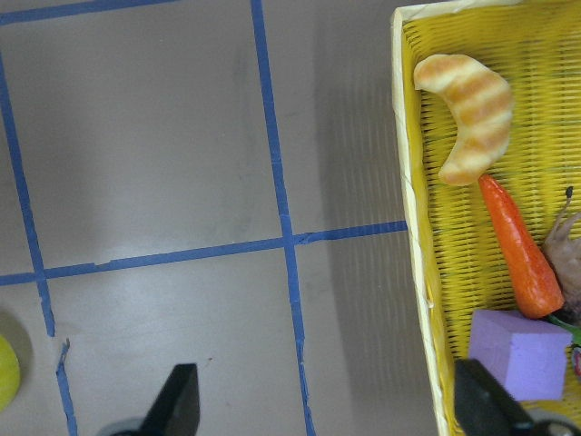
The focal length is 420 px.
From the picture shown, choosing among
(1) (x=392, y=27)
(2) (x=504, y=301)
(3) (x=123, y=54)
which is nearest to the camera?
(1) (x=392, y=27)

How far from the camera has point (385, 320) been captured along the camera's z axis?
1.381 feet

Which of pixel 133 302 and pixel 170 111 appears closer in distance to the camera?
pixel 170 111

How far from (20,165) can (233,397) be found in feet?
1.00

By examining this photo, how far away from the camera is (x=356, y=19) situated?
38.1 centimetres

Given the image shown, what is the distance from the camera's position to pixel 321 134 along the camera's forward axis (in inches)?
15.56

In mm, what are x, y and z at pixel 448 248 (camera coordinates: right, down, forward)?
(150, 28, 404)

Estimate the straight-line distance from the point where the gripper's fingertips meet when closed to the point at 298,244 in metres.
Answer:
0.25

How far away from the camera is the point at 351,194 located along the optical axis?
1.324 ft

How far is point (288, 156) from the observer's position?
39.8cm

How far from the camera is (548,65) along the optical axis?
384mm

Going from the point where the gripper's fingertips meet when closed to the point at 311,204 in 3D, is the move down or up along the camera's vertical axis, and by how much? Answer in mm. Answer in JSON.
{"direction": "up", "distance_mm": 72}

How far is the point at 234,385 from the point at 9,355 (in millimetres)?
223

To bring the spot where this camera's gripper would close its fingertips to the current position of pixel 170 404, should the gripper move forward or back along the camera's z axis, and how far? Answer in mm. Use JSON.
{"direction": "back", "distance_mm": 42}

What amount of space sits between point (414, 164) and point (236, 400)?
0.29 metres

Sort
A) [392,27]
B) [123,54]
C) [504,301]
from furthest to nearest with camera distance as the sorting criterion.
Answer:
[504,301] > [123,54] > [392,27]

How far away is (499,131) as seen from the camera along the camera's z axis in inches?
13.94

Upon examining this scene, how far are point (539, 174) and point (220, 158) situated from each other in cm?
30.2

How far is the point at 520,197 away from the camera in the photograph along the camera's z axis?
40.0cm

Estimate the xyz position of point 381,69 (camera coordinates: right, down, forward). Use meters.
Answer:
(0.083, -0.138, 0.388)

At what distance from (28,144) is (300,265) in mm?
280

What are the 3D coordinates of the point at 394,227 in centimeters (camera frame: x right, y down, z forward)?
(10.0, 0.8, 40.8)

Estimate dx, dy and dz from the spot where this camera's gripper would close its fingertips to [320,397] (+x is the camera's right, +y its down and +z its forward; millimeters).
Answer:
(17, 125, 271)

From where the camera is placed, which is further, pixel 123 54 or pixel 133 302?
pixel 133 302

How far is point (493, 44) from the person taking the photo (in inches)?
14.84

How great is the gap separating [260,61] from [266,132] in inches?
2.51
